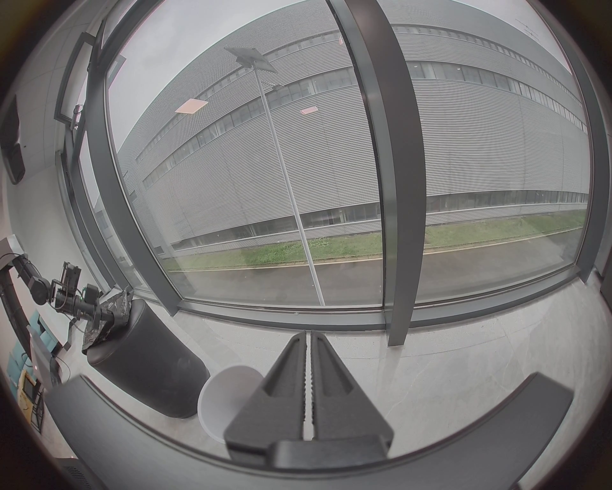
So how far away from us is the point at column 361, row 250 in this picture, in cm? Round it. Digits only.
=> 57
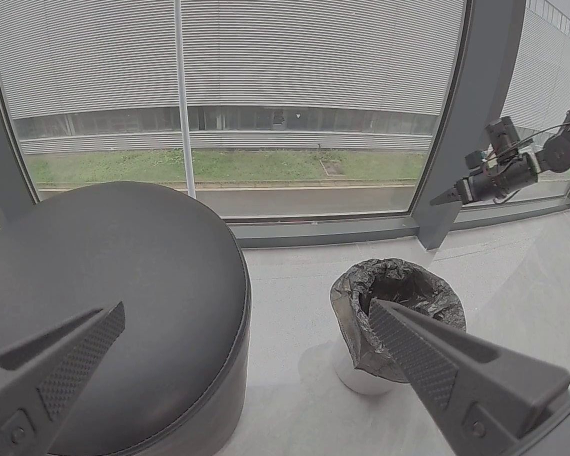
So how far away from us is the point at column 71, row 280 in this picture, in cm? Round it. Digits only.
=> 18
